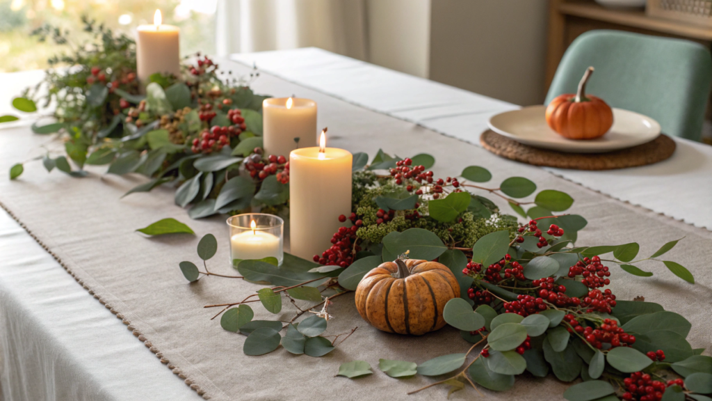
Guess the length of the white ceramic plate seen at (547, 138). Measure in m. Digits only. 0.30
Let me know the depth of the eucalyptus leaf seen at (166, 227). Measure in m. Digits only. 1.34
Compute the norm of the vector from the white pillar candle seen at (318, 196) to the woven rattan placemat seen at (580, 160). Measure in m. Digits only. 0.60
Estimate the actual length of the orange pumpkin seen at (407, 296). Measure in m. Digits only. 0.11
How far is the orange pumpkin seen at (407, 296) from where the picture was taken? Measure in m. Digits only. 1.07
